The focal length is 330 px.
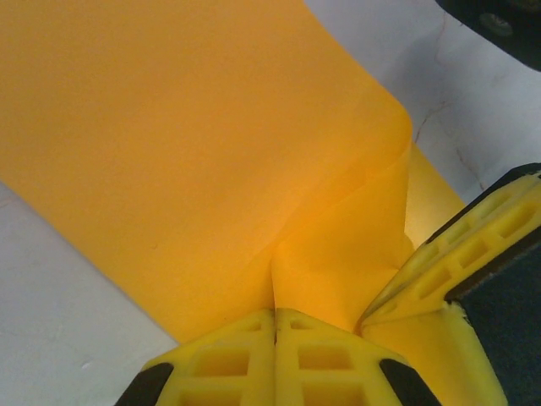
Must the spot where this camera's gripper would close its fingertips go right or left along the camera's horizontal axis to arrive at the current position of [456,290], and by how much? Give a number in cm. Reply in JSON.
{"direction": "right", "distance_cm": 3.8}

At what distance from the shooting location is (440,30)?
12.5 cm

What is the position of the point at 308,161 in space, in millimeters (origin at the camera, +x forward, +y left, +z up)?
(104, -12, 13)

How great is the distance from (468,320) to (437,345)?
11 mm

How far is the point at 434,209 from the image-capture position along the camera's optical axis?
0.118m

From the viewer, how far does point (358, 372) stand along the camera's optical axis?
0.200 ft

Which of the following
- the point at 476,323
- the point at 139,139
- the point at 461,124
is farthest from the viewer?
the point at 461,124

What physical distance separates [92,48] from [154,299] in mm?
67

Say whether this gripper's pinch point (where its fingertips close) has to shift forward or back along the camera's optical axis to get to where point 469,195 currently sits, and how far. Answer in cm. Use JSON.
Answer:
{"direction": "forward", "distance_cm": 3.0}

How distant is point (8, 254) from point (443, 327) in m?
0.100

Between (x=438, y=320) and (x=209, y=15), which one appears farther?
(x=209, y=15)

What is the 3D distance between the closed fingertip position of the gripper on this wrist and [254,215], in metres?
0.032

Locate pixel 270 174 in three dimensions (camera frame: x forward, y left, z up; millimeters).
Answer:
(99, 0, 8)

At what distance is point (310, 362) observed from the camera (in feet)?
0.236

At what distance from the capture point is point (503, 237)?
7.8 centimetres

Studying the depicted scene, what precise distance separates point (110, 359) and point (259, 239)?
0.161 ft

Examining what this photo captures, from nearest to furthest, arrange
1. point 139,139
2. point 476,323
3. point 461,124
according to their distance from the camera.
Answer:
point 476,323 → point 139,139 → point 461,124

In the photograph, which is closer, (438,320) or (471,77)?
(438,320)

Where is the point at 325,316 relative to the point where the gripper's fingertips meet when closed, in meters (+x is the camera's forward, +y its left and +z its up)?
(0.007, -0.015, 0.000)

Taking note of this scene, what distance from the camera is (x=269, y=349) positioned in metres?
0.069

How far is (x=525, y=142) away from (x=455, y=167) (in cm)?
4.0

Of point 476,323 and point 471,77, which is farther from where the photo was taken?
point 471,77

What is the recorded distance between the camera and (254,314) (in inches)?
3.37

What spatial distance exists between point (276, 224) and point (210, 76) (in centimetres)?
4.7

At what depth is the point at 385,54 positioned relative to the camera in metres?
0.116

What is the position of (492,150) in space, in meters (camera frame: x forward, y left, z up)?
(0.129, -0.087, 0.020)

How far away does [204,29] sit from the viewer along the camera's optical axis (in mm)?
96
